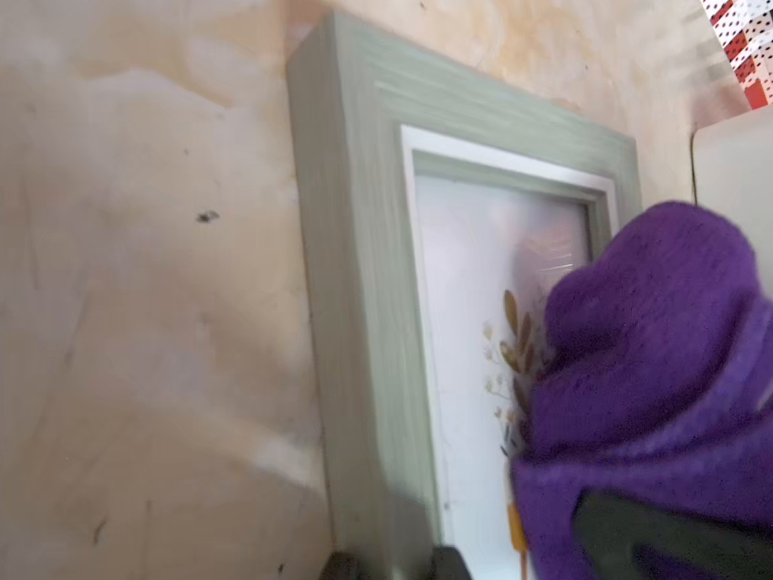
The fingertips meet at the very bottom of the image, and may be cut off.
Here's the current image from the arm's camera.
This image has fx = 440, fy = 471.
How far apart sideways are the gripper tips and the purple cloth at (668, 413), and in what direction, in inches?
Looks like 2.7 inches right.
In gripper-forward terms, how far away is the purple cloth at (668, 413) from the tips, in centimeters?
It's 2.5 centimeters.
